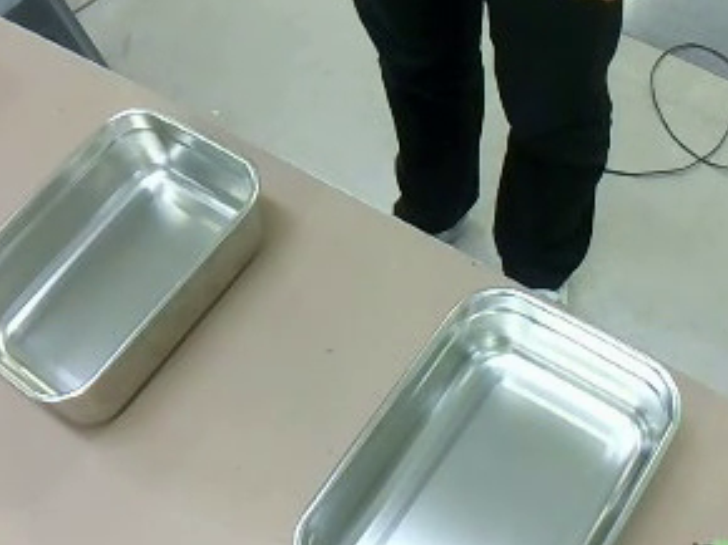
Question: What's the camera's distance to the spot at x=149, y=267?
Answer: 22.2 in

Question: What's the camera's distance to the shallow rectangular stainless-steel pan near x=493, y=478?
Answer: 18.5 in

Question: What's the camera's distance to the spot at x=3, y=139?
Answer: 25.4 in

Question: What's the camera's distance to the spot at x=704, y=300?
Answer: 59.2 in

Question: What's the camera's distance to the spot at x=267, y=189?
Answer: 23.0 in

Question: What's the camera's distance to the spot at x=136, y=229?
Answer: 22.9 in

